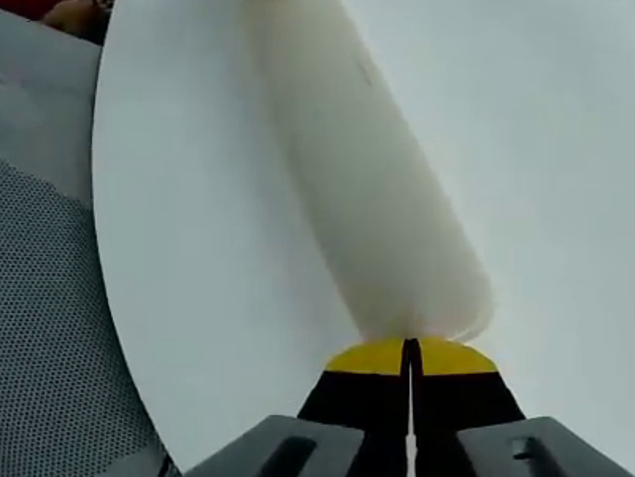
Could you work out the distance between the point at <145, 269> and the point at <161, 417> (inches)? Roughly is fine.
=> About 4 inches.
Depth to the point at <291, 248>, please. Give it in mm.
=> That's 177 millimetres.
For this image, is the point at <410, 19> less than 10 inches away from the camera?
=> Yes.
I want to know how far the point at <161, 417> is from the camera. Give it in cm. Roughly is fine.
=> 20 centimetres.
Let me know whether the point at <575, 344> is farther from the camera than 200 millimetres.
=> No.
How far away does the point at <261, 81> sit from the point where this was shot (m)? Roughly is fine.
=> I'd estimate 0.19 metres.
